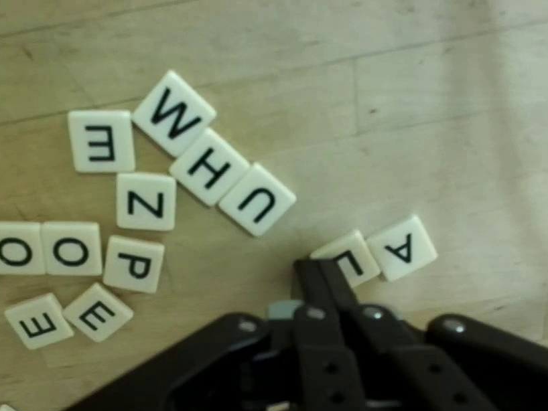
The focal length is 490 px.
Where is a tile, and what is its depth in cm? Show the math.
Position in the image: (174, 114)
Edges: (149, 92), (197, 136)
Apparent size = sqrt((197 - 149)^2 + (136 - 92)^2) = 65 px
Actual size: about 1.9 cm
Depth = focal length * actual size / apparent size = 490 * 1.9 / 65 = 14.3 cm
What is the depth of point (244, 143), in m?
0.15
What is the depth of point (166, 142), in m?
0.15
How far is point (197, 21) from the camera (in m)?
0.14
